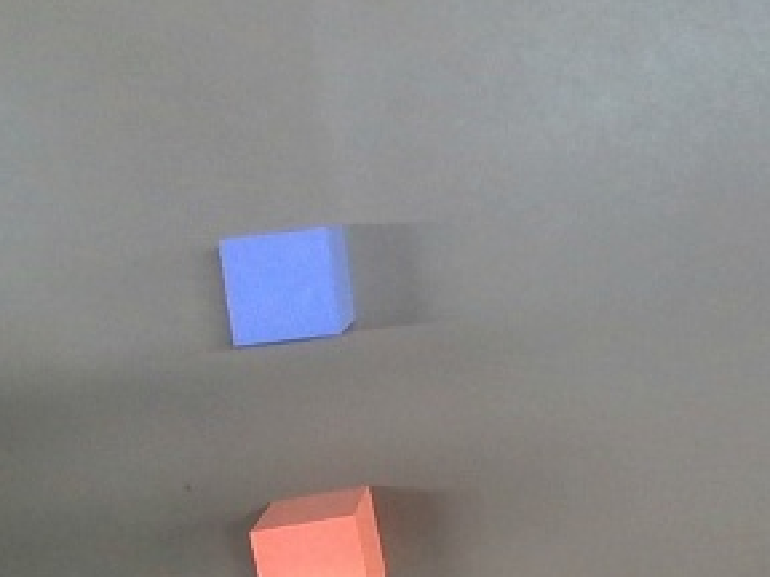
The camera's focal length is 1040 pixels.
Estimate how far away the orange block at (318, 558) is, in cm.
59.4
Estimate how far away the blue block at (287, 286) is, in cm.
58.0
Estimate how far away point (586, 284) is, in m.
0.635
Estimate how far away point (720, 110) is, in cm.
62.3
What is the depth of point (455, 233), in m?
0.631
